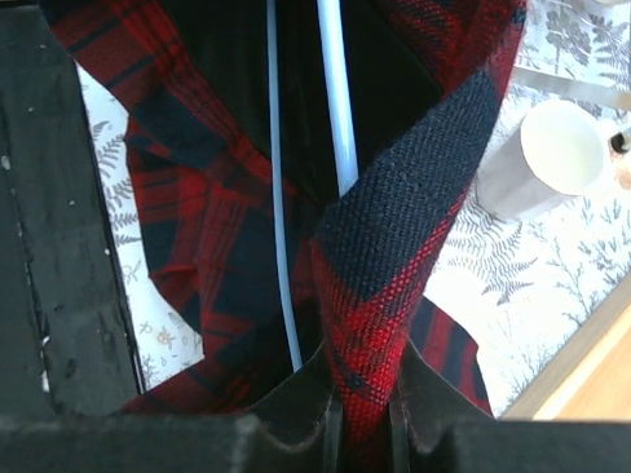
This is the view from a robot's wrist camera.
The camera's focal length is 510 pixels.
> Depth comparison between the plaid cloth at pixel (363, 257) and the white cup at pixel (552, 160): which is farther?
the white cup
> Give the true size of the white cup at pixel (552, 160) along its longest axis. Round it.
around 12 cm
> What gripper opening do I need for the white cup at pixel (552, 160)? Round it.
around 7 cm
